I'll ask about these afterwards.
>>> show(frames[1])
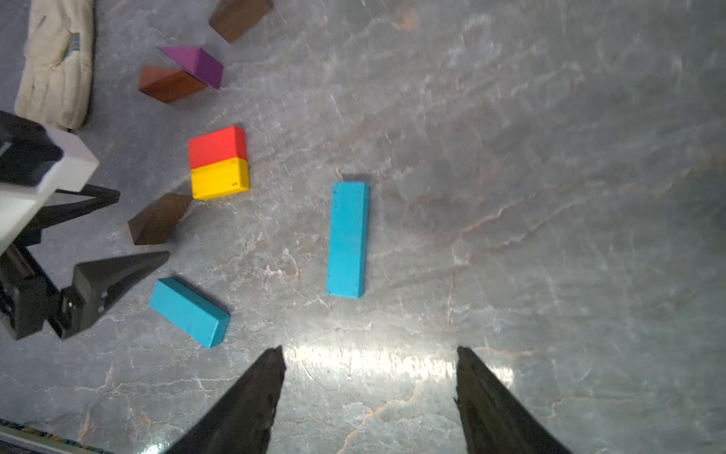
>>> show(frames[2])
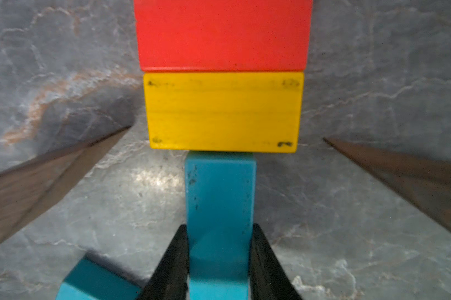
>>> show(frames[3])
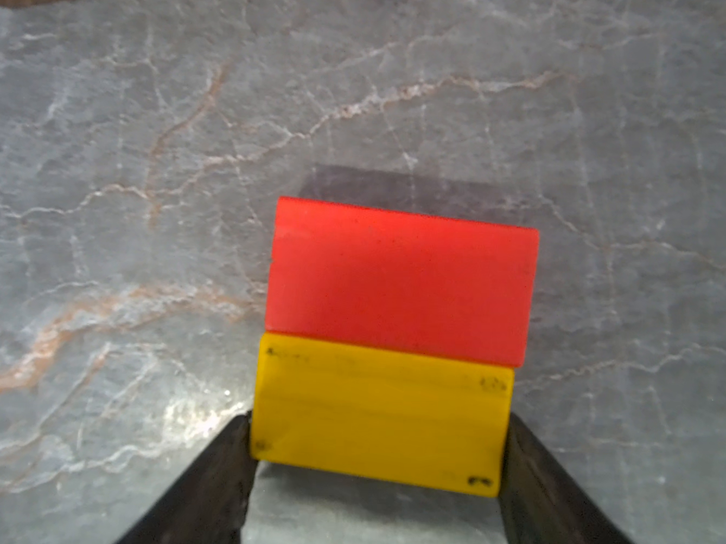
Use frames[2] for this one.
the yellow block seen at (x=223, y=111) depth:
7cm
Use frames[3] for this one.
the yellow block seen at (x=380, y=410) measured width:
3cm
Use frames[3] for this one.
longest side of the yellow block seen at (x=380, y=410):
6cm
